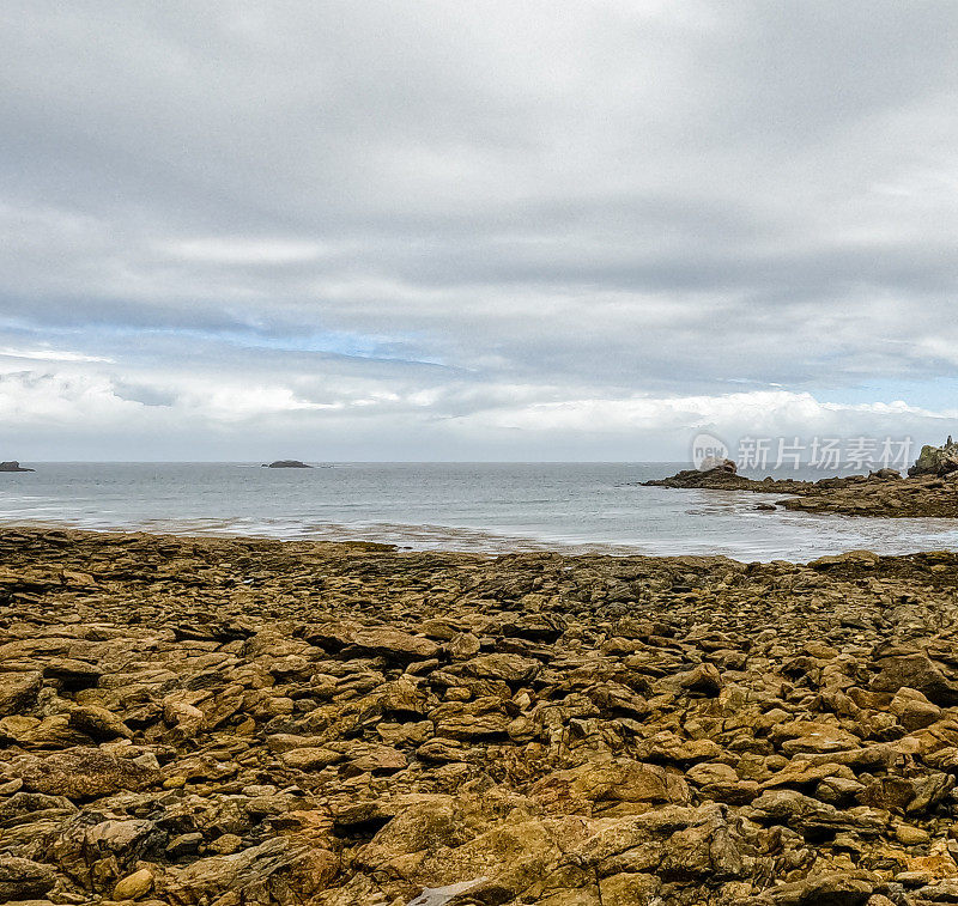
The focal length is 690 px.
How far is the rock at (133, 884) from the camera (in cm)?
504.7
